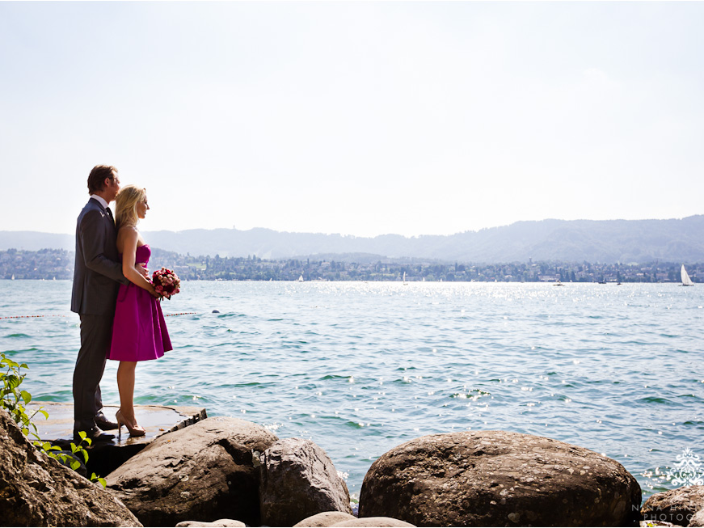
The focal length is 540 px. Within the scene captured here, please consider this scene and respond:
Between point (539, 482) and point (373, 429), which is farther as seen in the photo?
point (373, 429)

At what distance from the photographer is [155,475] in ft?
16.2

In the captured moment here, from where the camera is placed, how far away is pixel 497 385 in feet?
45.3

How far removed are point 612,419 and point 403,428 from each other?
14.5ft

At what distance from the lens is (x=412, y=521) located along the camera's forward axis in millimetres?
4768

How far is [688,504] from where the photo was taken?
582 centimetres

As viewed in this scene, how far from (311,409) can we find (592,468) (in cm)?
702

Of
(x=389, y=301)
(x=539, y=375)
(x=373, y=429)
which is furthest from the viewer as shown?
(x=389, y=301)

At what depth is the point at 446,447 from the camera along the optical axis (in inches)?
209

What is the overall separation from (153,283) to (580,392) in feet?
36.3

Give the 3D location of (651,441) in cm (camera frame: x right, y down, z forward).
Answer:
(531, 315, 948)

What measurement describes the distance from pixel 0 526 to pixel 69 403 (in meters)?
5.54

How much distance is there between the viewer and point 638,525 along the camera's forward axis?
5222 millimetres

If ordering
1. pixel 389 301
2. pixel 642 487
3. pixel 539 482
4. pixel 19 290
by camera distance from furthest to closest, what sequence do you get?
pixel 19 290
pixel 389 301
pixel 642 487
pixel 539 482

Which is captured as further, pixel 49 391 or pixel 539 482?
pixel 49 391

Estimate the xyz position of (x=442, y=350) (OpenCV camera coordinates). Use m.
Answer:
(3.43, 3.28, 20.38)

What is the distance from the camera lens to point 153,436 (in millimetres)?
5826

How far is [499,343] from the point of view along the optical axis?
23.1 m

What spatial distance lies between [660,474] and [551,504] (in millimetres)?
4763

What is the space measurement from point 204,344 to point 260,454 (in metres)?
16.8

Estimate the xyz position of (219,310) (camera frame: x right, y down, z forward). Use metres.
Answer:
(-10.40, 3.69, 42.34)

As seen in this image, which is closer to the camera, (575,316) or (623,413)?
(623,413)

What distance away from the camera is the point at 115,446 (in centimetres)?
545
